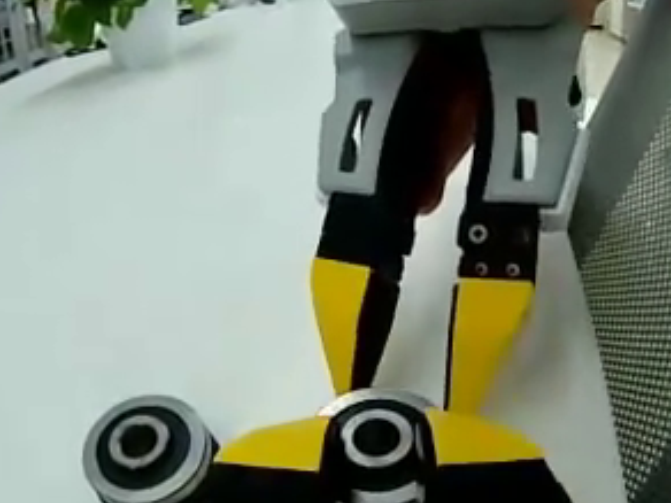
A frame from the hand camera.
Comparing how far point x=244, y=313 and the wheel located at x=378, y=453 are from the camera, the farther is point x=244, y=313.
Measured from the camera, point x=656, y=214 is 7.2 inches away.
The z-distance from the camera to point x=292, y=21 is 39.8 inches.
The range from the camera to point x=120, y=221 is 11.4 inches.
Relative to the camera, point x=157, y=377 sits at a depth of 7.0 inches.
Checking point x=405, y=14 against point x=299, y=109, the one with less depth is point x=405, y=14.
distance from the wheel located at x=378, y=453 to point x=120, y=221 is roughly 9.3 inches
